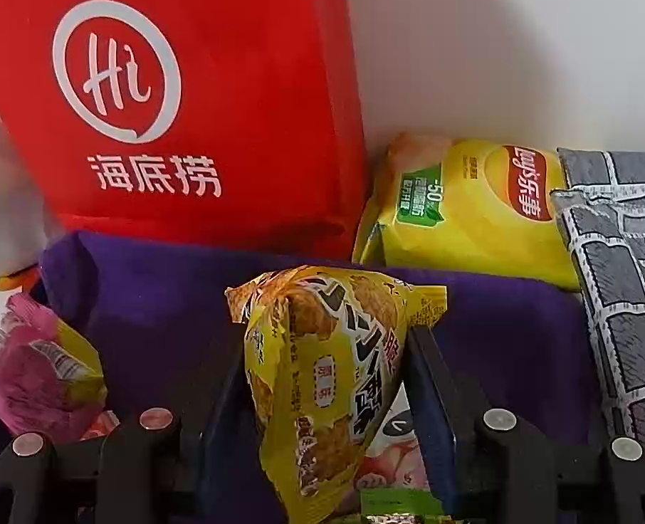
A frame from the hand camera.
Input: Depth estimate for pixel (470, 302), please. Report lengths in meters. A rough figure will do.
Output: 0.23
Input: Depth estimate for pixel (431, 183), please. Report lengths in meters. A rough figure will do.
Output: 0.26
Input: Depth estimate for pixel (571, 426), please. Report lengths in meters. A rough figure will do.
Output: 0.16
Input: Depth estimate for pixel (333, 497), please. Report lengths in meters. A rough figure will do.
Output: 0.10
